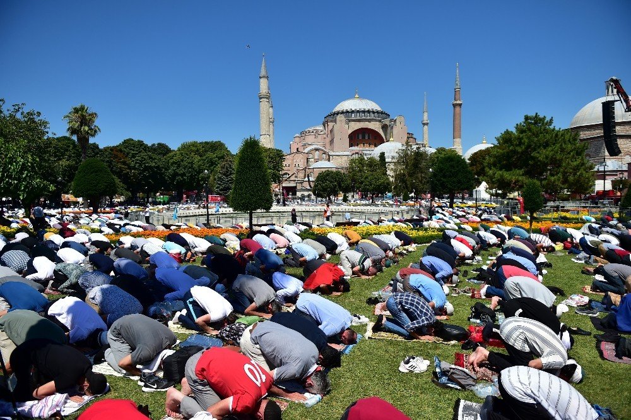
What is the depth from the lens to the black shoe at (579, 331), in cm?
602.0
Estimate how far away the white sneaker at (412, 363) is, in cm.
503.5
